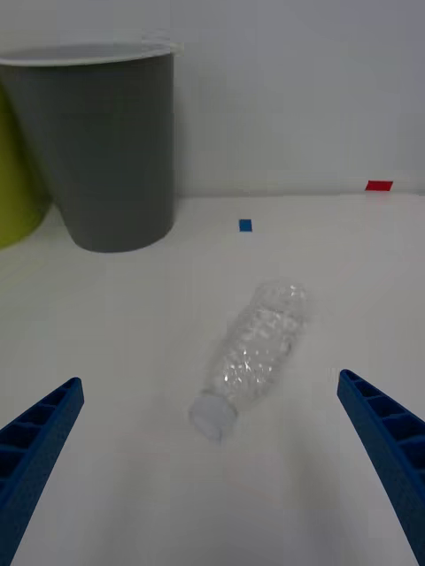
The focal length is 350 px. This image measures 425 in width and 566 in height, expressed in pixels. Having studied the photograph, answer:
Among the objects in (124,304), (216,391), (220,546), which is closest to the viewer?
(220,546)

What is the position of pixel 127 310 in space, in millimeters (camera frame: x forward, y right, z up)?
(392, -91, -28)

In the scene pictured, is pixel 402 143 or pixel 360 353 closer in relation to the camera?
pixel 360 353

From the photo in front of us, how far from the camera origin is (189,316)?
1.256 ft

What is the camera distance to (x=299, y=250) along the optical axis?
479 millimetres

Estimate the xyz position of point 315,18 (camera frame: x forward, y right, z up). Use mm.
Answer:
(461, 143, 360)

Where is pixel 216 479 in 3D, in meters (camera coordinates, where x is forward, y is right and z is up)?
(0.250, 0.005, -0.140)

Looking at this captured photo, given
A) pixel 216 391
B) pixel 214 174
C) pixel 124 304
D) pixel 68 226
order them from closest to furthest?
1. pixel 216 391
2. pixel 124 304
3. pixel 68 226
4. pixel 214 174

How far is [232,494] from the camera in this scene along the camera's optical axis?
0.792 feet

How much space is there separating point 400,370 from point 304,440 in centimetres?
12.2

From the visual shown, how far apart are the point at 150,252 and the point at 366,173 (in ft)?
1.31

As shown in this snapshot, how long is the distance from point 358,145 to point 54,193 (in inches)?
18.74

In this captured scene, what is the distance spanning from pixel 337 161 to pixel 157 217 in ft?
1.08

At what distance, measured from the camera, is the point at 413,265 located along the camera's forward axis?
1.465ft

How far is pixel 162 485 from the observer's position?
248 mm

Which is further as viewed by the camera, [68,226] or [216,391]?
[68,226]

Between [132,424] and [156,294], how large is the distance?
0.539ft

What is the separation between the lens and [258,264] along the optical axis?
0.46 m

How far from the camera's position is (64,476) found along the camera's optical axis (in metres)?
0.25

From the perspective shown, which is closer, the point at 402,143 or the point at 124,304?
the point at 124,304

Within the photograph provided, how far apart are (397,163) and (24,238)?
2.041 ft

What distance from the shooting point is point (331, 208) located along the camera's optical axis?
1.896ft

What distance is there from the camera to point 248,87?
0.52 meters
